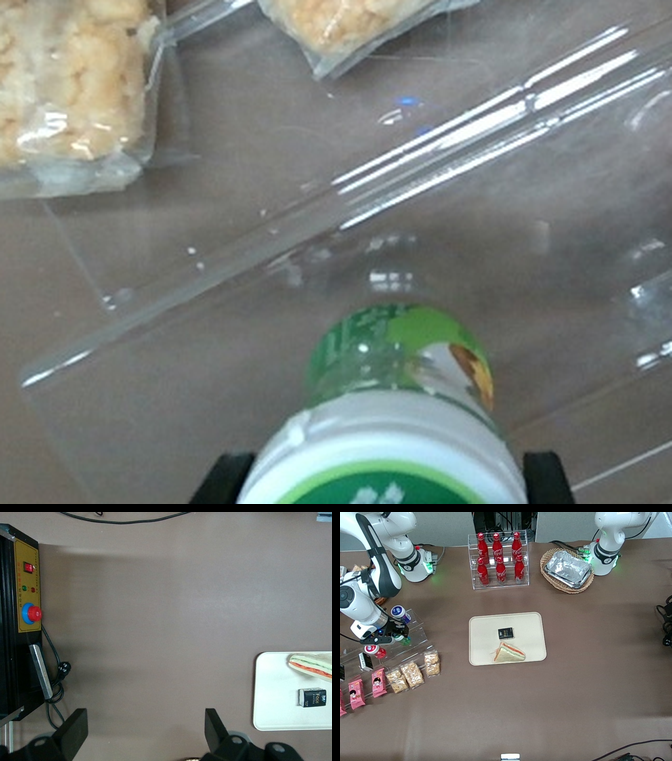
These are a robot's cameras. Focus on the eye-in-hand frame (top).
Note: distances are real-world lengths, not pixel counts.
The distance from pixel (659, 405) to pixel (475, 384) is 14.9 cm.
In camera coordinates, pixel (459, 409) has a depth of 13.2 cm.
Going straight from pixel (604, 430) to pixel (166, 328) covers 18.0 cm.
From the camera, pixel (166, 328) is more distant than pixel (444, 430) by 18.2 cm.
Measured from the camera, pixel (372, 176) is 28.1 cm away.
